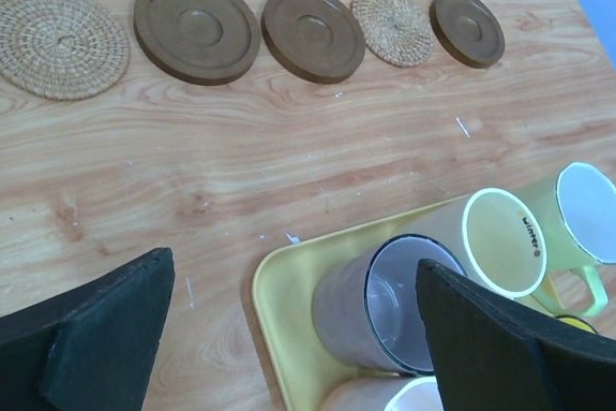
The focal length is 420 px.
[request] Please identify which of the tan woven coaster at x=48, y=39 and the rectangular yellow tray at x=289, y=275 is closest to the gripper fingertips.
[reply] I'd say the rectangular yellow tray.
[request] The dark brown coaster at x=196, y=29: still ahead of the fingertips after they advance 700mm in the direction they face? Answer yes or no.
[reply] no
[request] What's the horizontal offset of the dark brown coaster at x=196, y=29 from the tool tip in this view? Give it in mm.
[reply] 91mm to the left, more or less.
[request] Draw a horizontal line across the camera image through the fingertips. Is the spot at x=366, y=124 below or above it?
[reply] In the camera image, the spot at x=366, y=124 is above the fingertips.
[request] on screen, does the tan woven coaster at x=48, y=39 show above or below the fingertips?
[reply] The tan woven coaster at x=48, y=39 appears above the fingertips in the photo.
